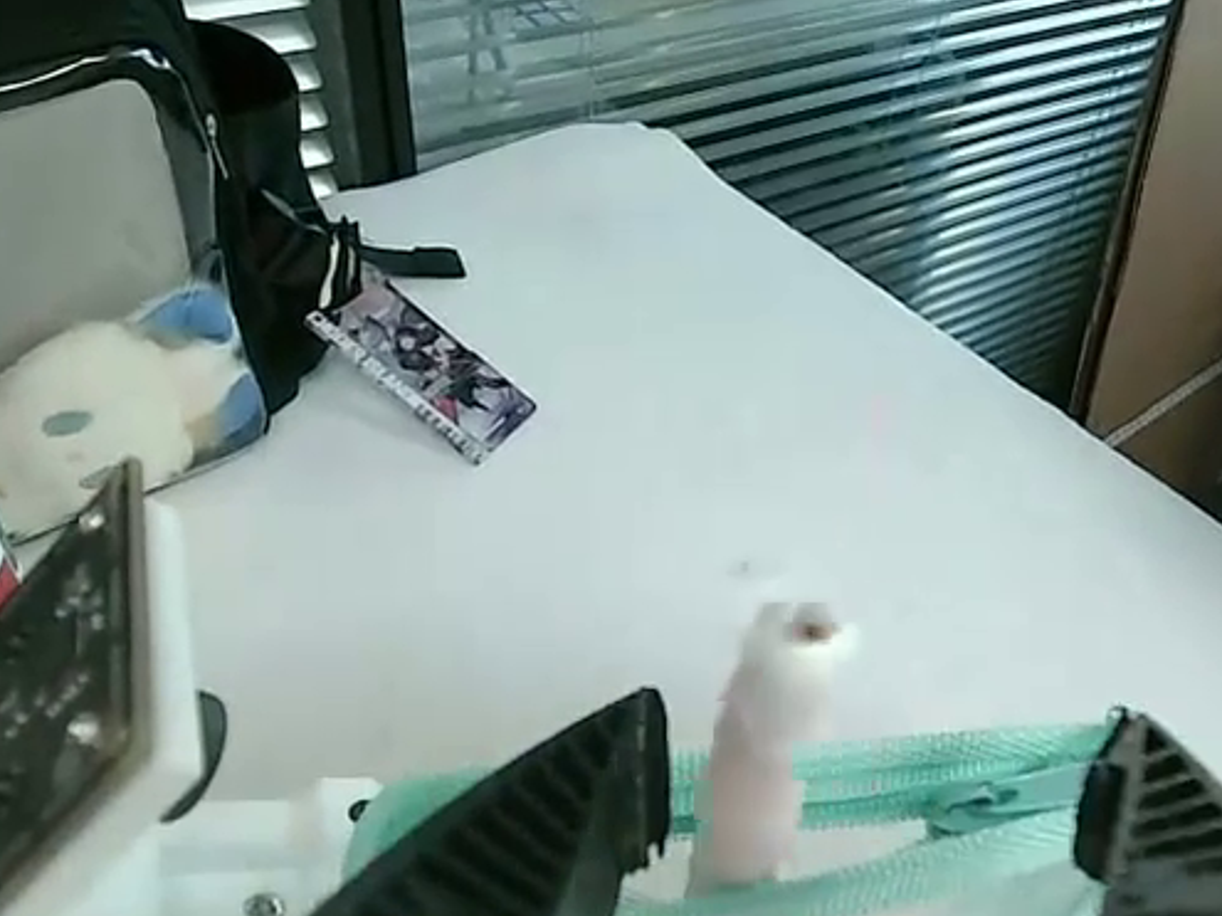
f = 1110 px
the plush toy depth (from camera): 0.414 metres.
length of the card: 0.096 metres.
